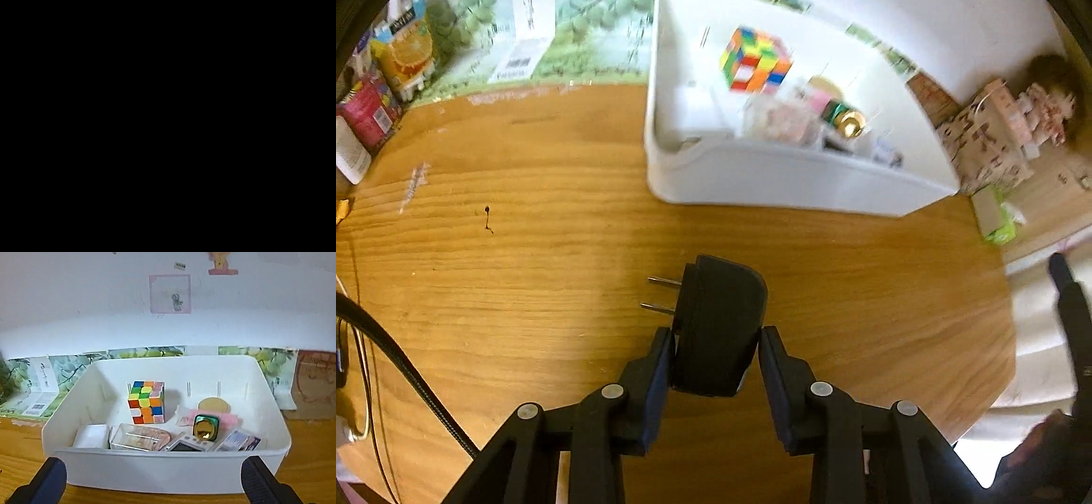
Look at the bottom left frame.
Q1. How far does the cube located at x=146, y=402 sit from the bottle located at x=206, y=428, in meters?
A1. About 0.109 meters.

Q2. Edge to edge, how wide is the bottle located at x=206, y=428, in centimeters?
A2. About 3.8 centimeters.

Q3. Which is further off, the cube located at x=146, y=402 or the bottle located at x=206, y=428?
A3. The cube.

